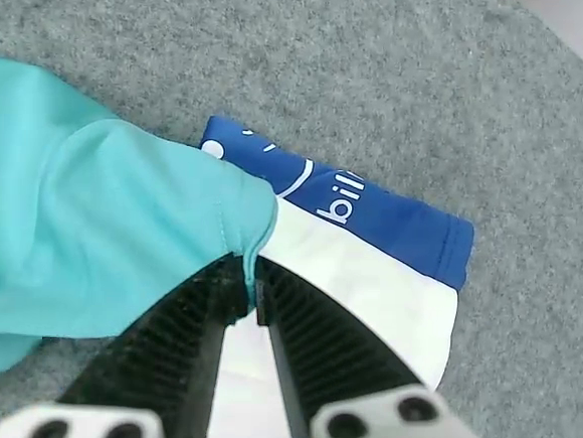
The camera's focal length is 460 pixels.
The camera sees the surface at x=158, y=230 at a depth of 0.180 metres.
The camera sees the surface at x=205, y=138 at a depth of 0.233 metres.
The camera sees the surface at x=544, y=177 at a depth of 0.339 metres.
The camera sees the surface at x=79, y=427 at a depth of 0.074 metres.
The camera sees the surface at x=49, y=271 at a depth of 0.188 metres.
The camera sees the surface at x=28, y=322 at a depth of 0.182 metres.
